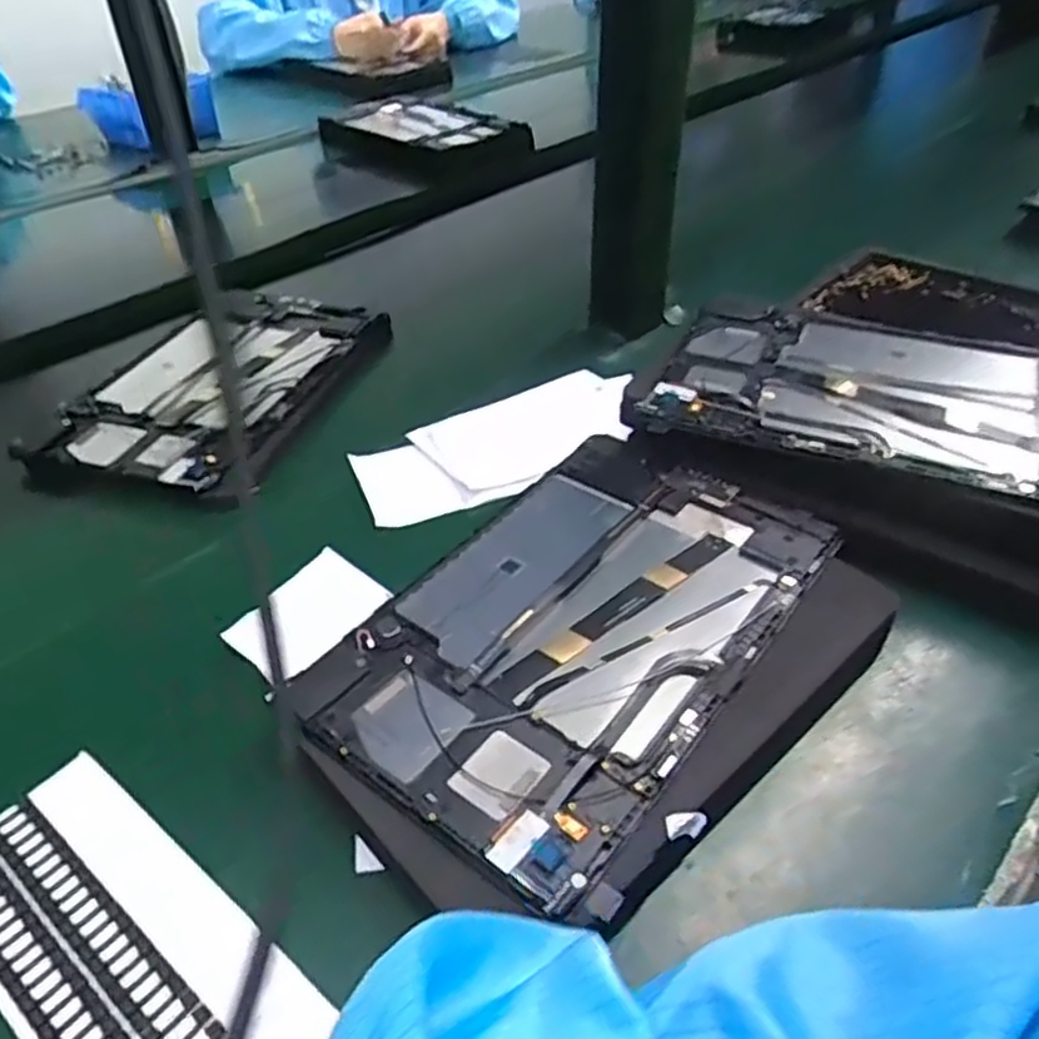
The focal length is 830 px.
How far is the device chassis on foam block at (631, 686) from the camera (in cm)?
37.1
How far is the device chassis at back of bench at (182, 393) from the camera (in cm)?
57.9
